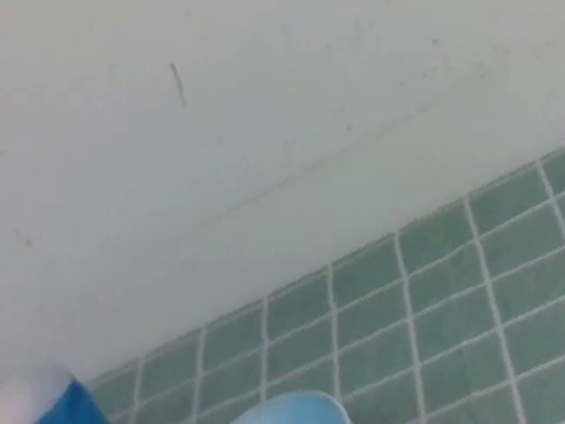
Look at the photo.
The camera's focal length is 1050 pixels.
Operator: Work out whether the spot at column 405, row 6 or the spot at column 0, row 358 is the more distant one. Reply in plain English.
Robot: I'd go with the spot at column 0, row 358.
